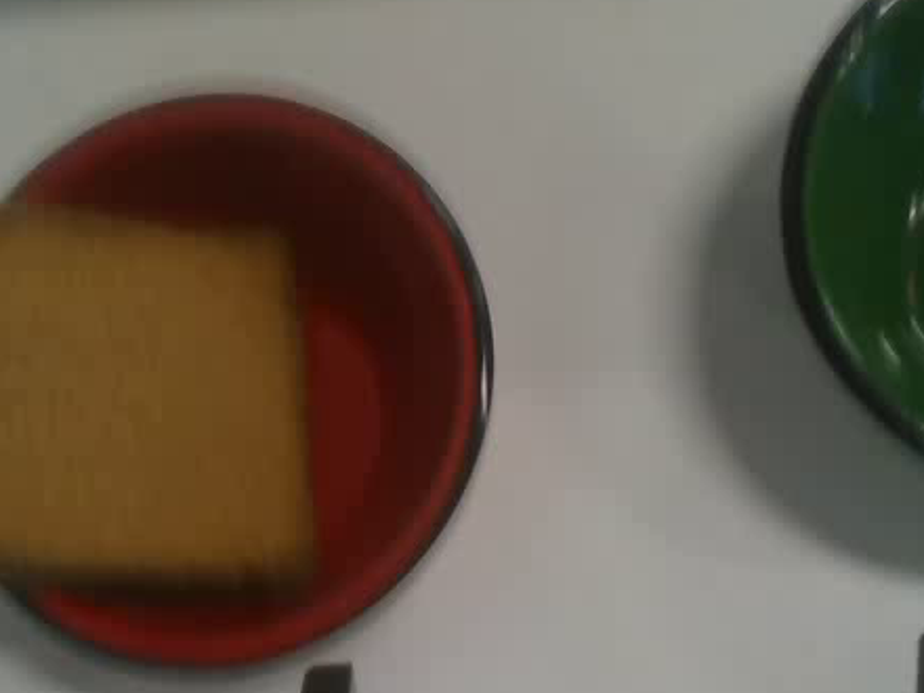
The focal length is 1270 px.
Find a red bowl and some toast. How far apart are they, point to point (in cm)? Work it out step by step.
Red bowl: at (389, 284), depth ≈ 37.5 cm
Toast: at (49, 393), depth ≈ 35.0 cm
Offset across the image ≈ 9.9 cm
Depth offset = 37.5 − 35.0 = 2.5 cm
Total distance = √(offset across the image² + depth offset²) = √(9.9² + 2.5²) = 10.2 cm
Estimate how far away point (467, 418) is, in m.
0.353
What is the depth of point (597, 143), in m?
0.390
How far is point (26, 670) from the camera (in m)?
0.393
